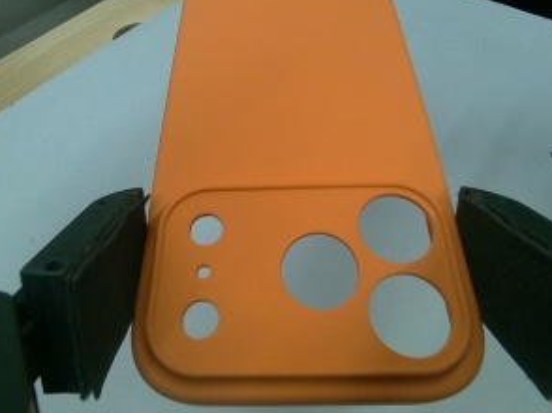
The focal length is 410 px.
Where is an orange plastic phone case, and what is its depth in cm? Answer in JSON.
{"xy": [297, 136], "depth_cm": 10.6}
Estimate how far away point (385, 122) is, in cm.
10.7
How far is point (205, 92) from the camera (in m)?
0.121
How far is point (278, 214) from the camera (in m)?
0.094
